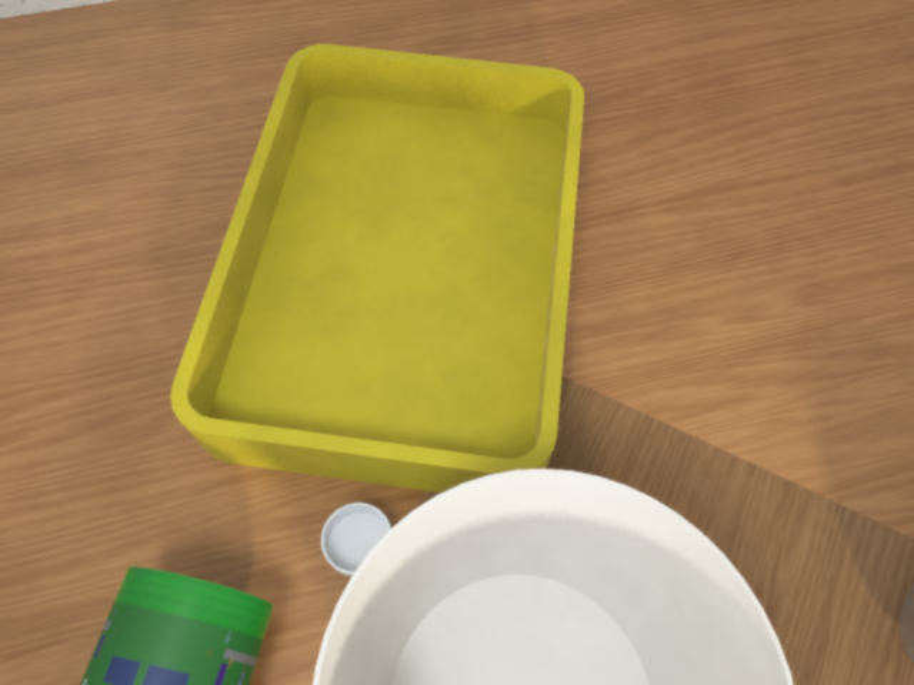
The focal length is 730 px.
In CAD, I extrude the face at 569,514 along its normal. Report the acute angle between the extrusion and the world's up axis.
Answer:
86°
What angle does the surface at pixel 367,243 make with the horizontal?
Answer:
0°
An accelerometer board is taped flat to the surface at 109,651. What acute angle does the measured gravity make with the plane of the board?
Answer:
57°
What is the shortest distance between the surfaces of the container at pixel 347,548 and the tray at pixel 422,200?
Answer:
0.015 m
